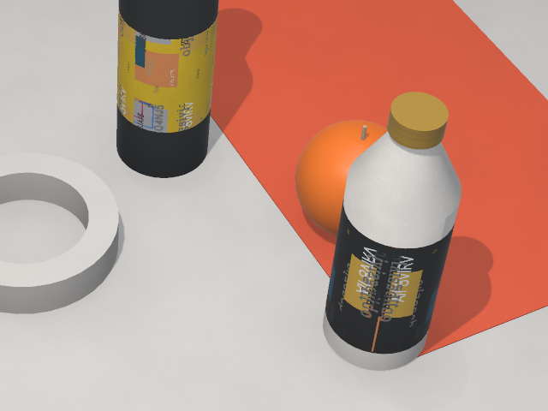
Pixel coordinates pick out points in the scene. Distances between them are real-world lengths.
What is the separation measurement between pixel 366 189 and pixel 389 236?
28 millimetres

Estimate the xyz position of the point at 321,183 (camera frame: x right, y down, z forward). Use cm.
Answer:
(2.9, -1.3, 91.6)

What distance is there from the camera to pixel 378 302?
0.845m

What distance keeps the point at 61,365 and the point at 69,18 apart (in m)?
0.314

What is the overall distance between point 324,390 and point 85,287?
0.154m

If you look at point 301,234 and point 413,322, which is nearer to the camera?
point 413,322

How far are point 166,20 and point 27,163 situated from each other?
13.5cm

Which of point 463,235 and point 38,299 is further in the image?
point 463,235

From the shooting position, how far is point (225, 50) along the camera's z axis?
3.530 ft

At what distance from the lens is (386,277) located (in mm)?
830

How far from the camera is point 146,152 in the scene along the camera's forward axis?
96.9cm

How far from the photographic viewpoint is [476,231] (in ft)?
3.189

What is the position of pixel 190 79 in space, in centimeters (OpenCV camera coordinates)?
(-5.1, -7.7, 92.9)

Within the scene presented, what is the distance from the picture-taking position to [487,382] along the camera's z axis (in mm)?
888

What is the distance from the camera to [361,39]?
1.098 meters

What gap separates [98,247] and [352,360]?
164mm

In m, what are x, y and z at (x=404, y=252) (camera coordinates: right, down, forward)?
(0.070, 0.025, 0.814)

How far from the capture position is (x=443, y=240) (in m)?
0.823

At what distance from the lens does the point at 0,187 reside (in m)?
0.944

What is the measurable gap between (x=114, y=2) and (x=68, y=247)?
242 millimetres
